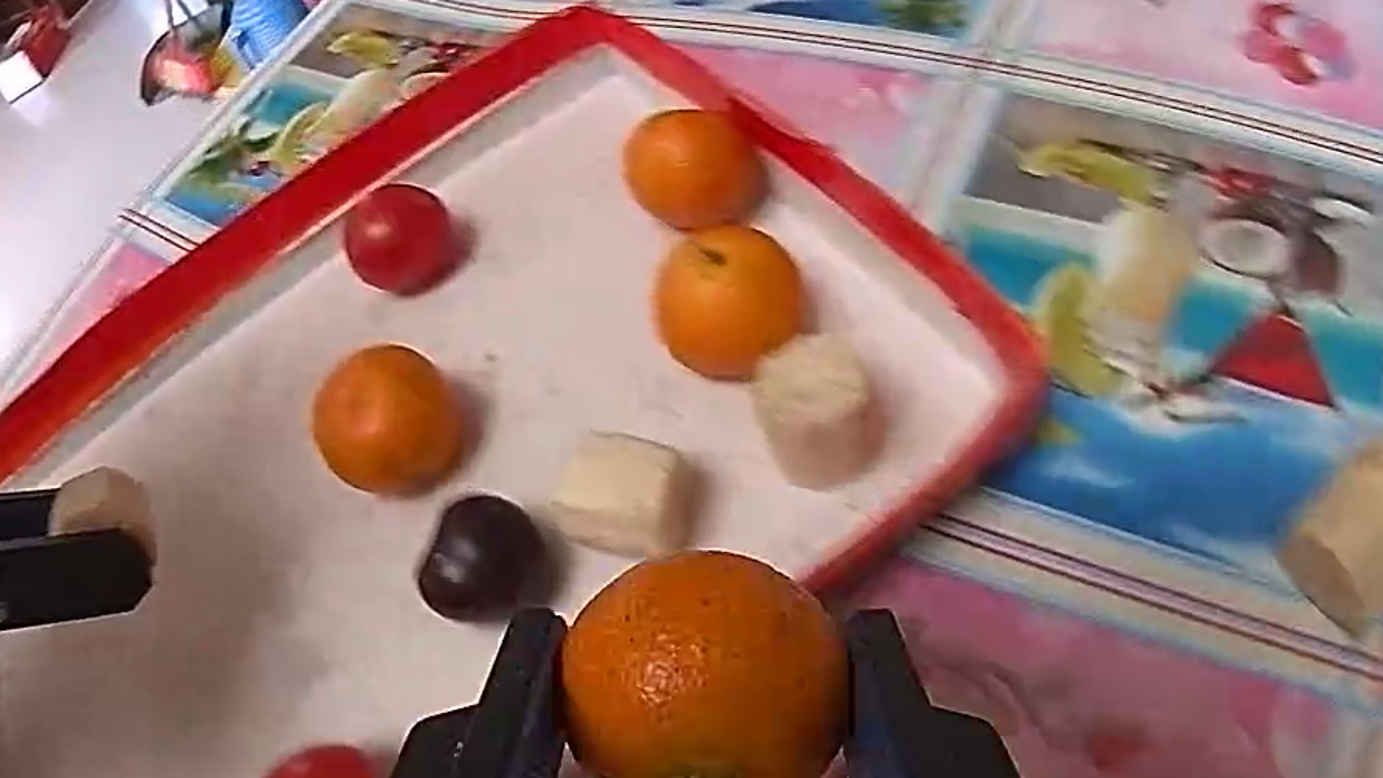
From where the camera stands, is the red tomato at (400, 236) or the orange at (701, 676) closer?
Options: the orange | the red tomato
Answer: the orange
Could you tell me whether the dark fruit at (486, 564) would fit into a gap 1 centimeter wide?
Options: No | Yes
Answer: No
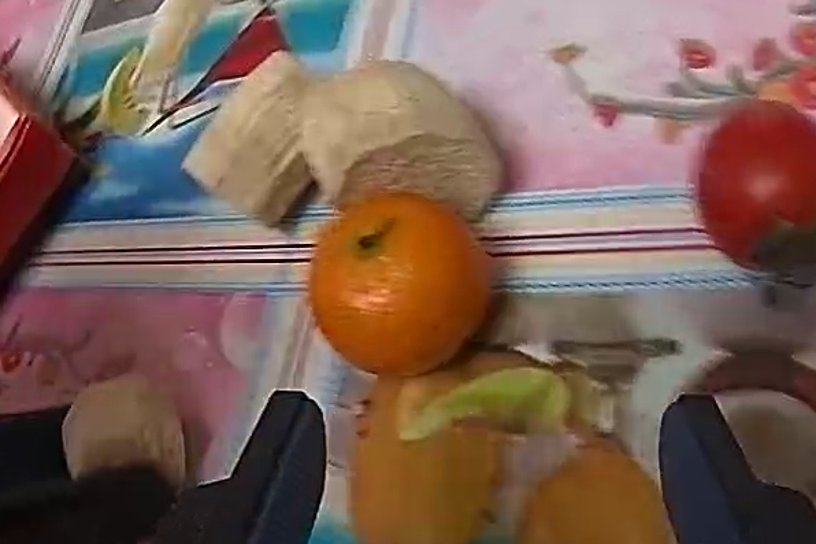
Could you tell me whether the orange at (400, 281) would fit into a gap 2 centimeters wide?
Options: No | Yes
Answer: No
